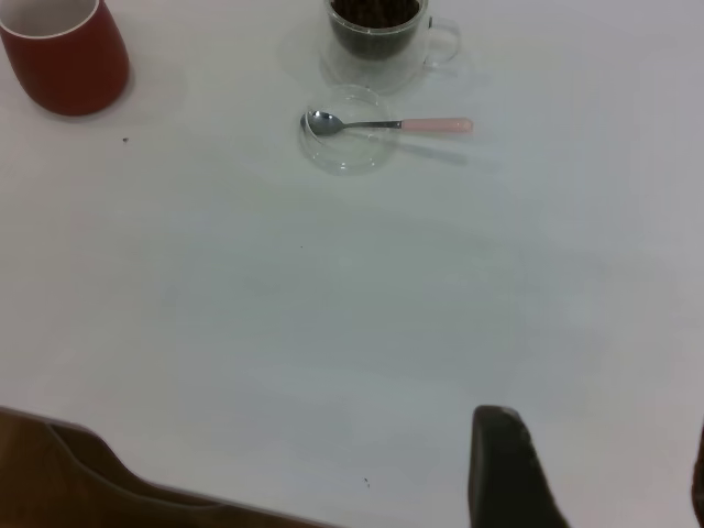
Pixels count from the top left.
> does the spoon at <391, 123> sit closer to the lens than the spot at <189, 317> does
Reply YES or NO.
NO
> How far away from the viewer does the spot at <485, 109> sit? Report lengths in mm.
607mm
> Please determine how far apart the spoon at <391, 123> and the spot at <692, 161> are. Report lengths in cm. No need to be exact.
26cm
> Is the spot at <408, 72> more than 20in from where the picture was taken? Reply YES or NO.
YES
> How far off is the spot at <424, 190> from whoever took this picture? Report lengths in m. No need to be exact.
0.56m
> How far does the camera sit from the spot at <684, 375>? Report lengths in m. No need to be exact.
0.49m
